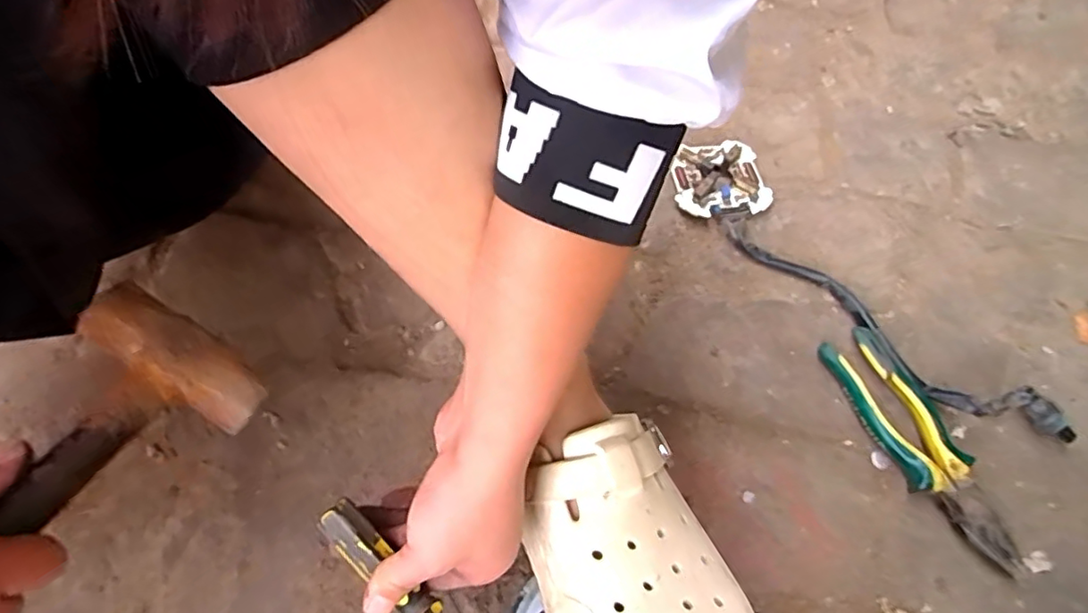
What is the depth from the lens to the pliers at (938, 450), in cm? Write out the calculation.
Opposite edges: (851, 331), (1023, 565)
Actual size parallel to the image plane ~ 21.7 cm
Apparent size = sqrt((1023 - 851)**2 + (565 - 331)**2) = 290 px
Focal length ~ 610 px
Depth = focal length * actual size / apparent size = 610 * 21.7 / 290 = 45.6 cm
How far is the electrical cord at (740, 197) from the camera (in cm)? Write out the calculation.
Opposite edges: (691, 146), (1064, 442)
Actual size parallel to the image plane ~ 39.8 cm
Apparent size = sqrt((1064 - 691)**2 + (442 - 146)**2) = 476 px
Depth = focal length * actual size / apparent size = 610 * 39.8 / 476 = 51.0 cm
